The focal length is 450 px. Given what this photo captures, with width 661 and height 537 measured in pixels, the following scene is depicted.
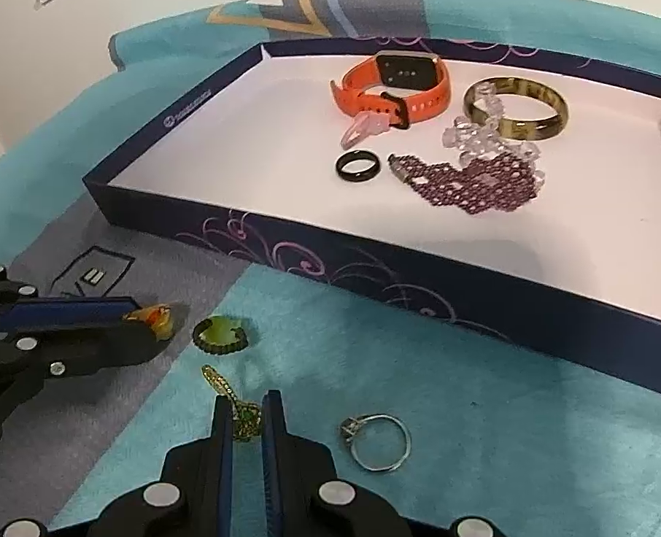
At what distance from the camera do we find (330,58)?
300mm

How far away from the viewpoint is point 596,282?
5.84 inches

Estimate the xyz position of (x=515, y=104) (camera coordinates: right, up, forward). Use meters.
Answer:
(0.114, 0.097, 0.240)

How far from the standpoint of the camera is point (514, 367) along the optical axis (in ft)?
0.441

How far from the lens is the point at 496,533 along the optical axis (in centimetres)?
6.7

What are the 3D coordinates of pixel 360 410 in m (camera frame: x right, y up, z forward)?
(0.010, -0.044, 0.136)

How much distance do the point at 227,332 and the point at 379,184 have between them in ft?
0.334

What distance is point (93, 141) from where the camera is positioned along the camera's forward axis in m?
0.340

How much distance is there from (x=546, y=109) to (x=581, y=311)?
0.557ft

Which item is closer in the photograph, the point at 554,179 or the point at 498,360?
the point at 498,360

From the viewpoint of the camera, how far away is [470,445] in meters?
0.120

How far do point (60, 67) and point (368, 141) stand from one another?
72.2cm

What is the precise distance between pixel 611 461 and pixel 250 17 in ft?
1.507

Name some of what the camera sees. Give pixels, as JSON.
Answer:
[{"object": "silver ring", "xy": [376, 442]}, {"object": "clear bead bracelet", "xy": [489, 136]}]

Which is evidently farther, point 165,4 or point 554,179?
point 165,4

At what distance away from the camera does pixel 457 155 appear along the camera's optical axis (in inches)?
8.41

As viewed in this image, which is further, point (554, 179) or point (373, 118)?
point (373, 118)

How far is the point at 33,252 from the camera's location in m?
0.239
